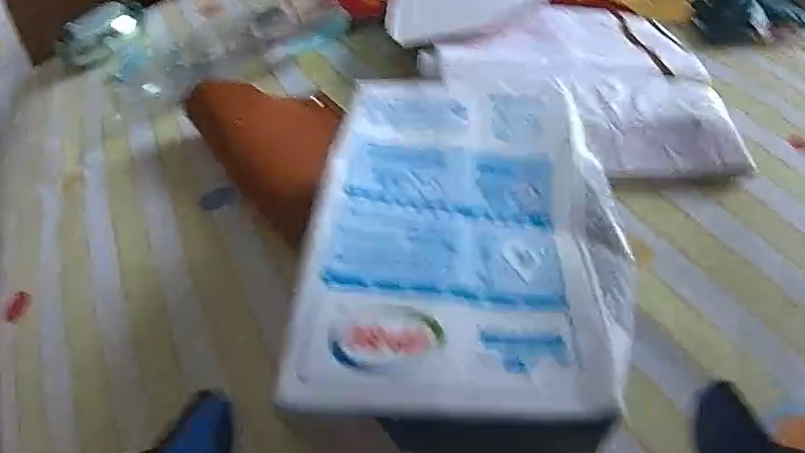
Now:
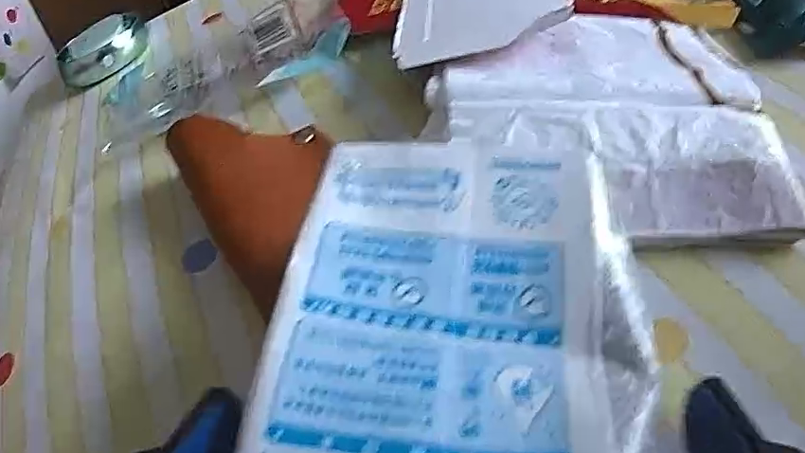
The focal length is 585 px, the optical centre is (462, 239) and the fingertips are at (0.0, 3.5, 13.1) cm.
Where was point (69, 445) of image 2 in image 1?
[90, 367]
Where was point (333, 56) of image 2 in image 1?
[331, 37]
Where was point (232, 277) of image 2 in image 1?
[251, 210]
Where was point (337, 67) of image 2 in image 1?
[333, 48]
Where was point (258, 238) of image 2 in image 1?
[280, 171]
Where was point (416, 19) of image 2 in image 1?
[405, 7]
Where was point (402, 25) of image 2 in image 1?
[392, 11]
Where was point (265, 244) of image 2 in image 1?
[287, 176]
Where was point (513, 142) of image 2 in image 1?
[502, 90]
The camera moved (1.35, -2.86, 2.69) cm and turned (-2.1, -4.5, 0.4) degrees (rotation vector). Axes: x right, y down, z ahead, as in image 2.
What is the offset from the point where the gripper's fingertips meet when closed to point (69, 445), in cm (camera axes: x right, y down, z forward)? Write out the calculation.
In image 1: (90, 367)
Lens distortion: too large to triangulate
Estimated depth ≈ 14.5 cm
Right of the camera ≈ -12.4 cm
Down from the camera ≈ 6.5 cm
From the fingertips = (right, down, depth) − fingertips = (-12.4, 6.5, 14.5) − (0.0, 3.5, 13.1) = (-12.4, 3.0, 1.4) cm
Is that point where the fingertips would close? no
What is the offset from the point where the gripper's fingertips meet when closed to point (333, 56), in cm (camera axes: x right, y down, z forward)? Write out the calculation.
In image 1: (331, 37)
Lens distortion: small
Corrected for the turn = (331, 37) rotated by (2.1, 4.5, -0.4) degrees = (376, 17)
Disparity in x = 376 − 333 = 43 px
Pixels from centre = 376 − 462 = -86 px
Depth = (focal length × move right − pixels from centre × move ahead) / disparity = (585 × 1.35 − (-86) × 2.69) / 43 = (789.75 − (-231.34)) / 43 = 1021.09 / 43 = 23.7 cm
Right of the camera ≈ -5.5 cm
Down from the camera ≈ -7.8 cm
From the fingertips = (right, down, depth) − fingertips = (-5.5, -7.8, 23.7) − (0.0, 3.5, 13.1) = (-5.5, -11.3, 10.6) cm
Is that point where the fingertips would close? no
